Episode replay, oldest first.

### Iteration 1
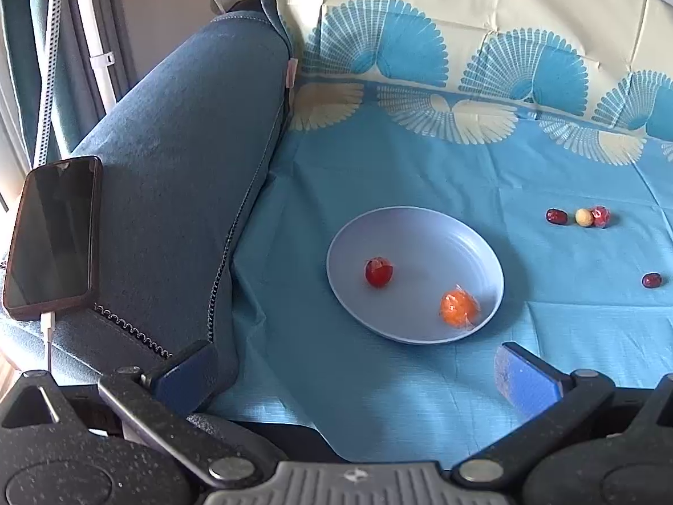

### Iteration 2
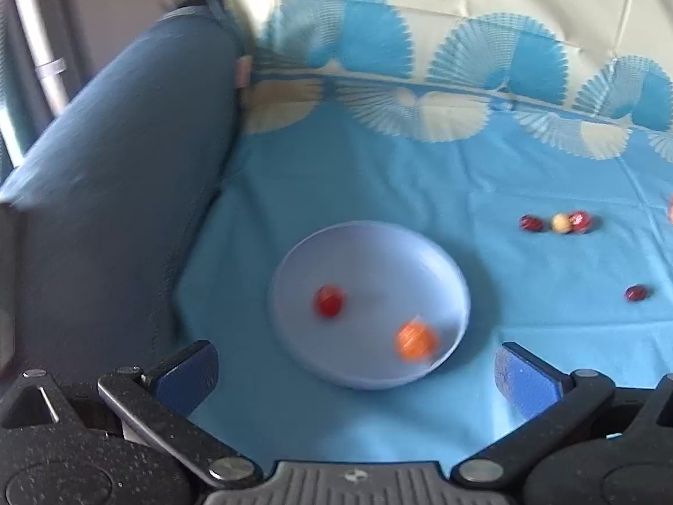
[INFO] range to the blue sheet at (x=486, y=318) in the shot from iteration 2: 17.2in
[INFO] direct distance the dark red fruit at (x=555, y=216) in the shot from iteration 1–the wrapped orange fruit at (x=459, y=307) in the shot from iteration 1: 10.0in
